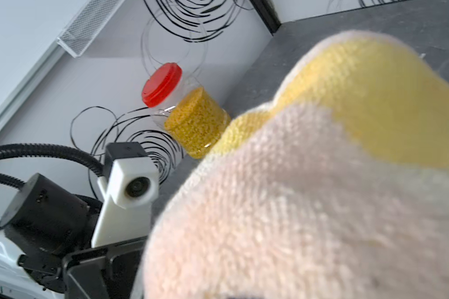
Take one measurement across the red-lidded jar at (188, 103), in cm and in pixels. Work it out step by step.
True span ~ 12.6 cm
Edge pixels: (164, 130), (204, 88)
Span in the image = sqrt((204 - 164)**2 + (130 - 88)**2) = 58 px
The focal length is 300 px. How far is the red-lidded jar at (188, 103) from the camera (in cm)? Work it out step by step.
Depth = focal length * true span / span in the image = 300 * 12.6 / 58 = 65.2 cm
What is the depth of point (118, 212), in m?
0.24
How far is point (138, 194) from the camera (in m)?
0.23
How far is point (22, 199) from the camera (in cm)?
28.1
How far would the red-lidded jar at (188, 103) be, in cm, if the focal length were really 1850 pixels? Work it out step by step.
Depth = focal length * true span / span in the image = 1850 * 12.6 / 58 = 401.9 cm
